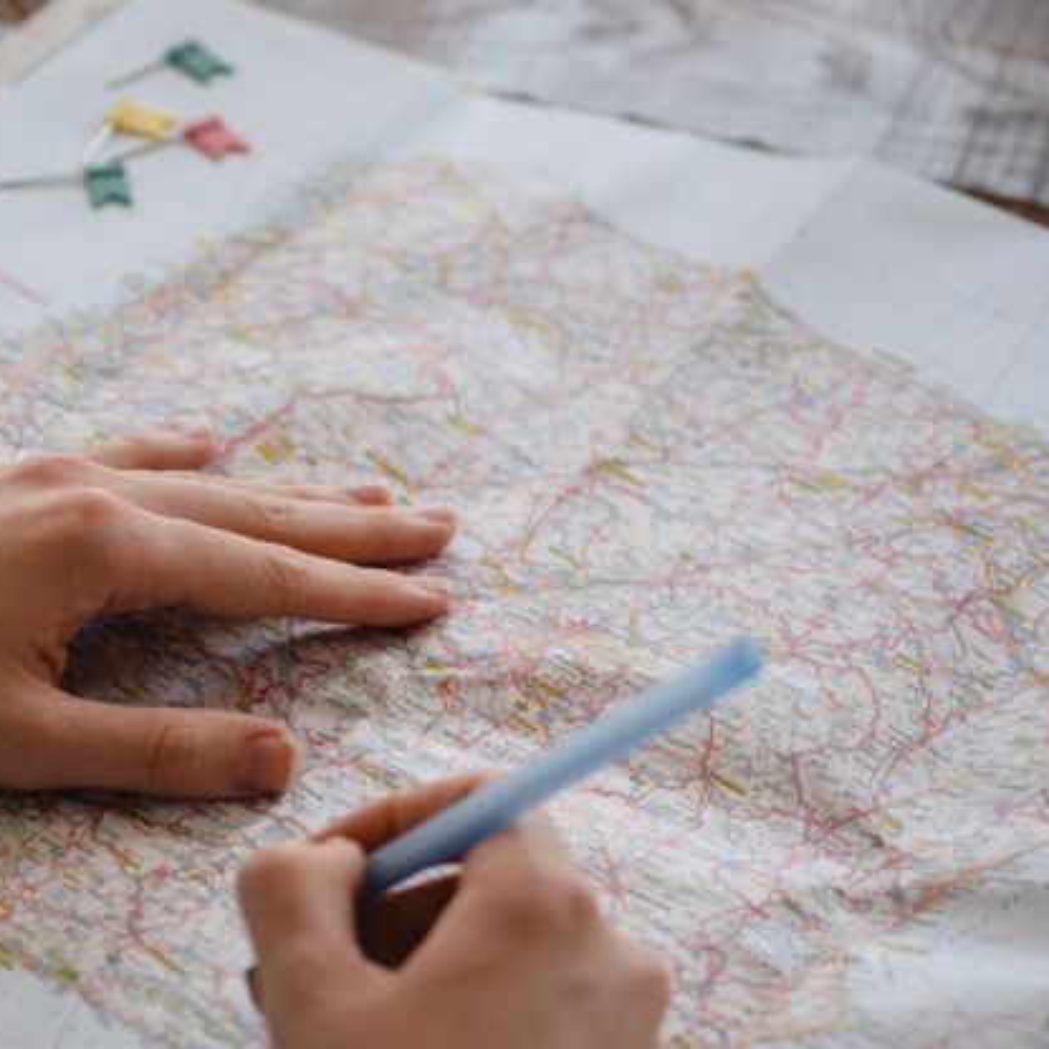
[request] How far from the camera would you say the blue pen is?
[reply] around 462 mm
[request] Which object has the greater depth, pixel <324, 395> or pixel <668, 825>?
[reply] pixel <324, 395>
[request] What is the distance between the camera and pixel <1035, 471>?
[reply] around 657 mm
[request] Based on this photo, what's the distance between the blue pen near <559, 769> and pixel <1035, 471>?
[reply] around 252 mm
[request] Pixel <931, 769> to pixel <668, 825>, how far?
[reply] around 67 mm
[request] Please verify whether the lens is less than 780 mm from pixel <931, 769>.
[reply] yes
